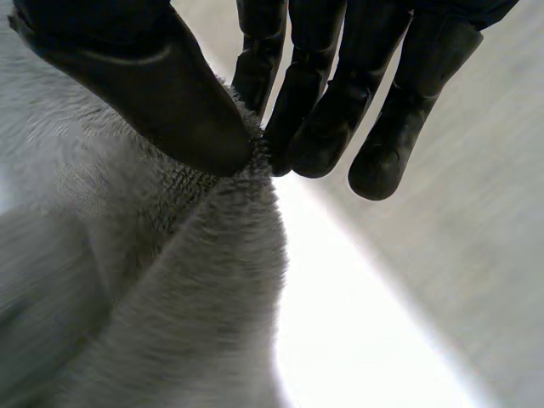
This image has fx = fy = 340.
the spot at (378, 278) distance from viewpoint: 637 mm
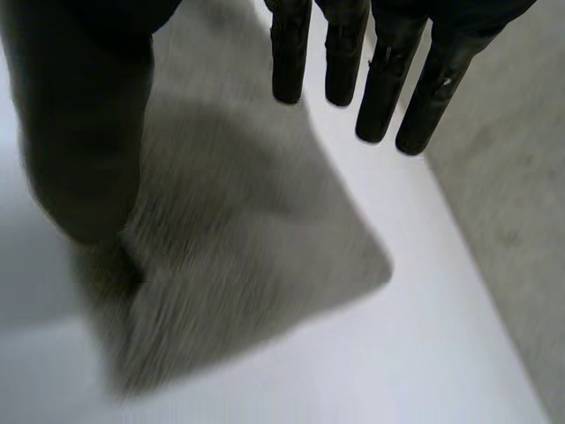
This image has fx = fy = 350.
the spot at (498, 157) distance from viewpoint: 613 mm
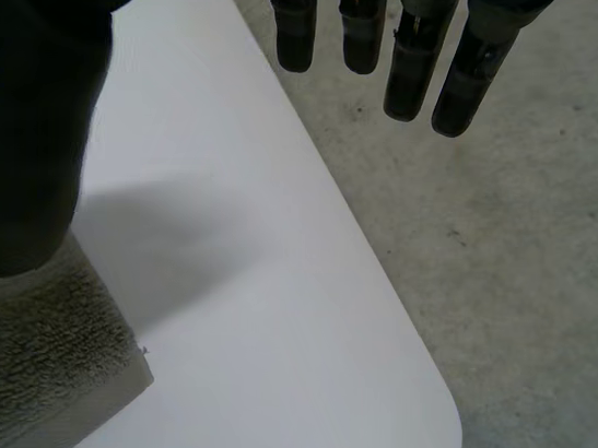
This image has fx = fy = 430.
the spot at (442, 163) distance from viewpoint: 546 mm
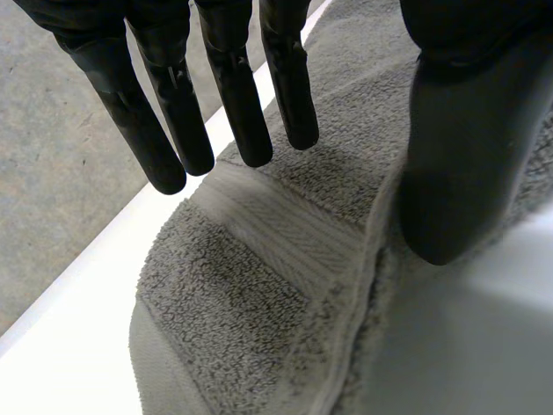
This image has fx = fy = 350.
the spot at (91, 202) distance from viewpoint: 596 mm
